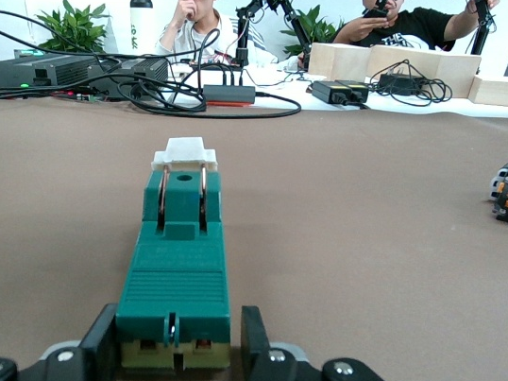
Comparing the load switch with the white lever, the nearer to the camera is the load switch.
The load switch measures 4.2 cm across.
